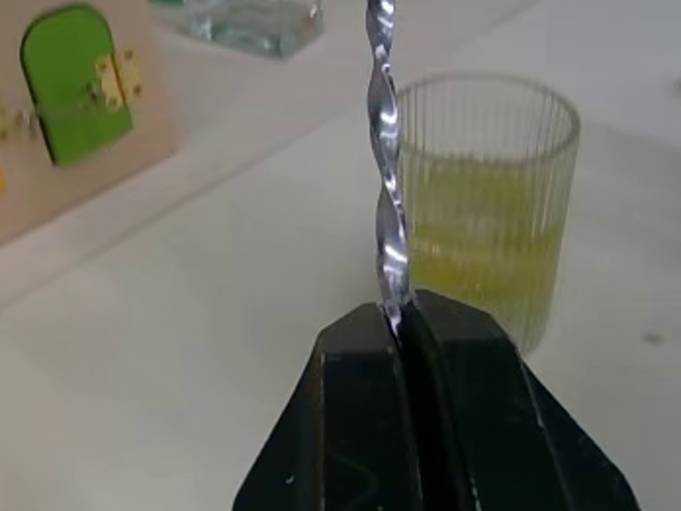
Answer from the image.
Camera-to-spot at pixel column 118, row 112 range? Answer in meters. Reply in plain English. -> The distance between the lens and the spot at pixel column 118, row 112 is 0.383 meters.
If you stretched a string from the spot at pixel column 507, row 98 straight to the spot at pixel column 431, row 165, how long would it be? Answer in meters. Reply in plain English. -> Taking depth into account, the spot at pixel column 507, row 98 and the spot at pixel column 431, row 165 are 0.058 meters apart.
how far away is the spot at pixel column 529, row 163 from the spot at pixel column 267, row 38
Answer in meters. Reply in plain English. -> Straight-line distance, the spot at pixel column 267, row 38 to the spot at pixel column 529, row 163: 0.305 meters.
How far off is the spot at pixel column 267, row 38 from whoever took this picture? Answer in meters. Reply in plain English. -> The spot at pixel column 267, row 38 is at a depth of 0.508 meters.
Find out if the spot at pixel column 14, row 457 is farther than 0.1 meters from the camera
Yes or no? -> Yes.
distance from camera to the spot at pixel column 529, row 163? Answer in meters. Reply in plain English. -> The camera is separated from the spot at pixel column 529, row 163 by 0.247 meters.
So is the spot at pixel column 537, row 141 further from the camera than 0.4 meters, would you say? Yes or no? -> No.
